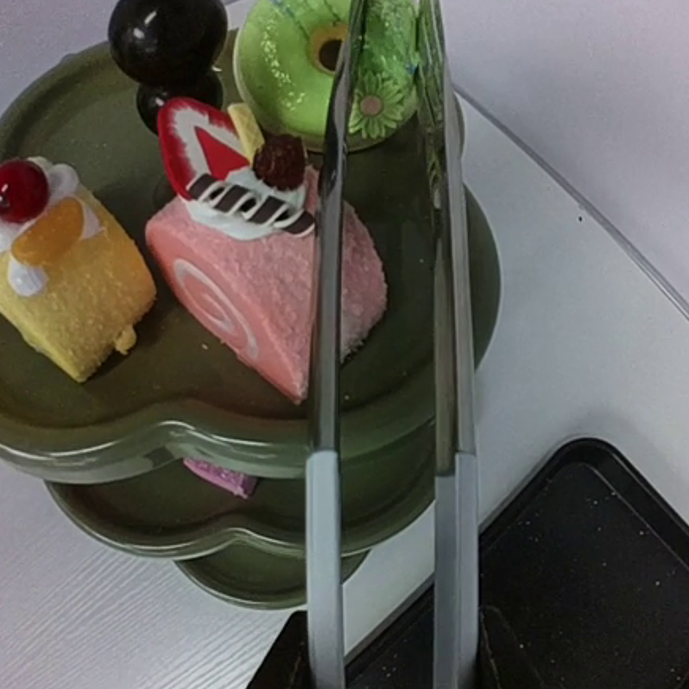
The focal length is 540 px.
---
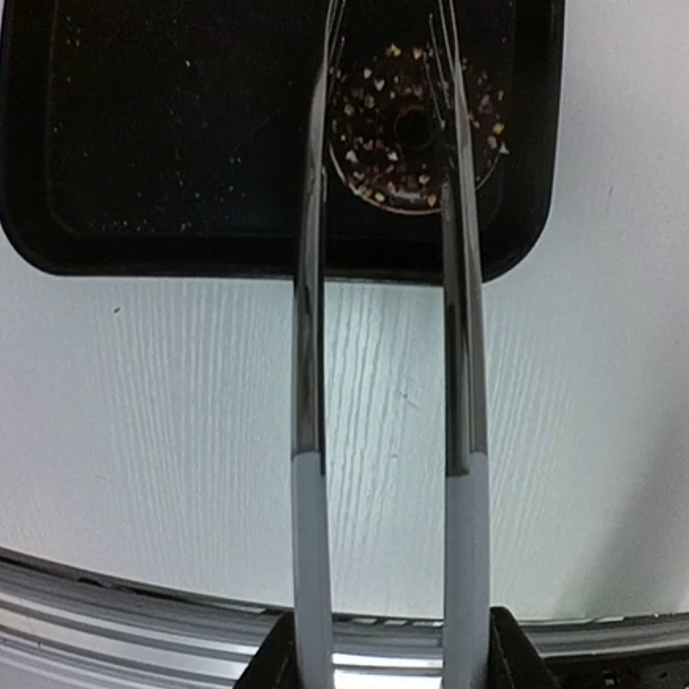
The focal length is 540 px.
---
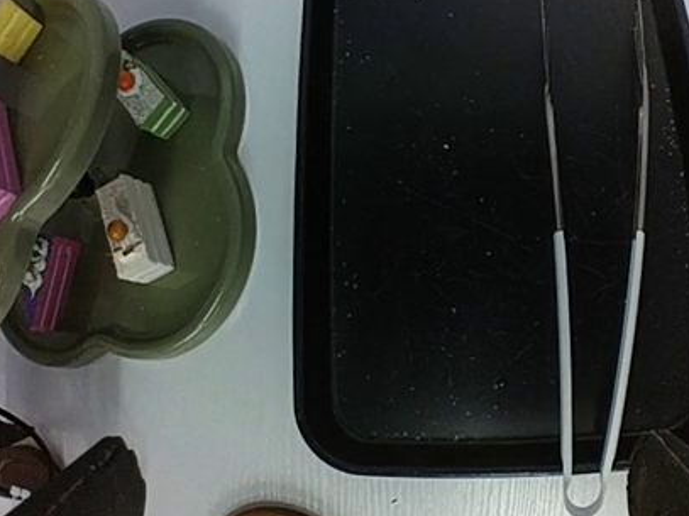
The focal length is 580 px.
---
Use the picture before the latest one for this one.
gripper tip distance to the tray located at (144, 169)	8.4 inches
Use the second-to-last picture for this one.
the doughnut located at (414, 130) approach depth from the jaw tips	5.6 inches
